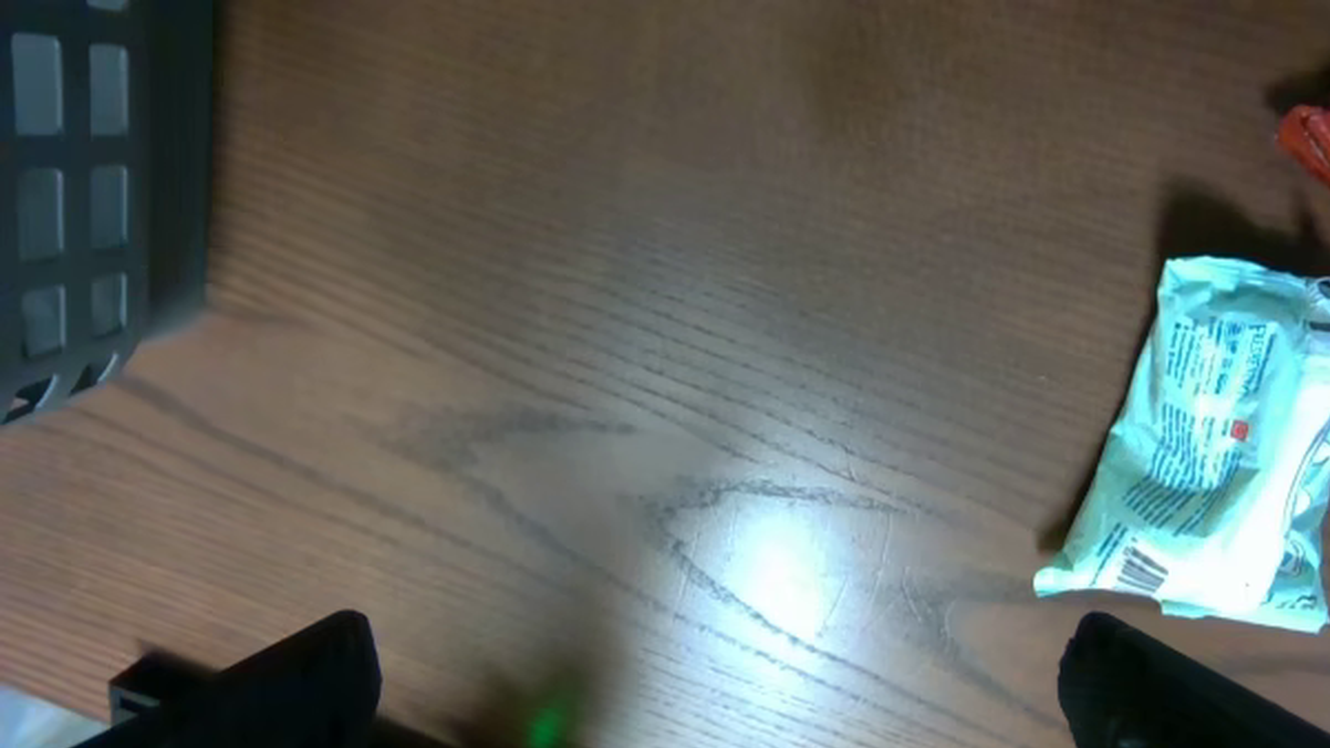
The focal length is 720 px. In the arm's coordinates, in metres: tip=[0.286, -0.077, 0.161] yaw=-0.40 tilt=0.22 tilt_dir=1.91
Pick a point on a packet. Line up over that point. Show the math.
Packet: pixel (1271, 355)
Spot straight below the gripper: (784, 355)
Error right in the image ≈ 0.135 m
Error up in the image ≈ 0.017 m
Image right, in the arm's axes = (cos(yaw), sin(yaw)) = (cos(-0.40), sin(-0.40)) = (0.921, -0.389)
Image up, in the arm's axes = (-sin(yaw), cos(yaw)) = (0.389, 0.921)
Move = error right × image right + error up × image up = 0.135 × (0.921, -0.389) + 0.017 × (0.389, 0.921) = (0.131, -0.037) m
Target = tip + move = (0.286, -0.077) + (0.131, -0.037) = (0.417, -0.114) m
Length of the move = √(0.131² + (-0.037)²) = 0.136 m
Lined up before moving (within 0.02 m)? 0.136 ≥ 0.02, so no
